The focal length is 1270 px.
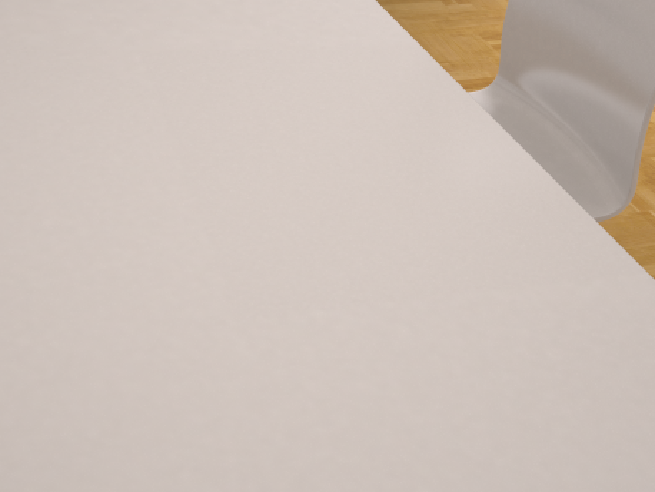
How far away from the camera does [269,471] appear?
1.17m

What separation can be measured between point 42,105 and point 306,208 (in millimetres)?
432

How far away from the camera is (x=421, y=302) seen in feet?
4.63

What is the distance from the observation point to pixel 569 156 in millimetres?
2276

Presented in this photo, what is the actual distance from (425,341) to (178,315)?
263 millimetres

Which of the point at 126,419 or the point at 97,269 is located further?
the point at 97,269

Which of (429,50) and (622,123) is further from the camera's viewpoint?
(429,50)

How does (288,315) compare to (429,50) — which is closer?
(288,315)

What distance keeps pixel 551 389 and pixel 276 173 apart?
1.61 ft

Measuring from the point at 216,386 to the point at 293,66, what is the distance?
0.76m

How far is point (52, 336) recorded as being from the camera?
1.31m

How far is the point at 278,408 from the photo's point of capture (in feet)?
4.08

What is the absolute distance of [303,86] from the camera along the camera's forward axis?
6.04 feet

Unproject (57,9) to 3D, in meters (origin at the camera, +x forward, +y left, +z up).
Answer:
(2.01, 0.44, 0.38)

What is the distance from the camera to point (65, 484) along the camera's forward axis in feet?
3.72

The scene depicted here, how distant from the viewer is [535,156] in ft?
7.47

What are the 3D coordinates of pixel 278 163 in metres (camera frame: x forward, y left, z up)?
(1.64, 0.06, 0.11)

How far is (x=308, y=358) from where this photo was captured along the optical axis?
4.30ft

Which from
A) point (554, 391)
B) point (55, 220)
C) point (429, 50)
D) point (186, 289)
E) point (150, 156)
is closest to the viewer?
point (554, 391)

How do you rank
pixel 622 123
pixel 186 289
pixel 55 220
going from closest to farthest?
pixel 186 289
pixel 55 220
pixel 622 123

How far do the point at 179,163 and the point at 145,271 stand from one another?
9.7 inches

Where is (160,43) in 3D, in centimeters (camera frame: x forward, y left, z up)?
(193, 26, 31)

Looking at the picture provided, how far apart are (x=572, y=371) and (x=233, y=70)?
2.52ft
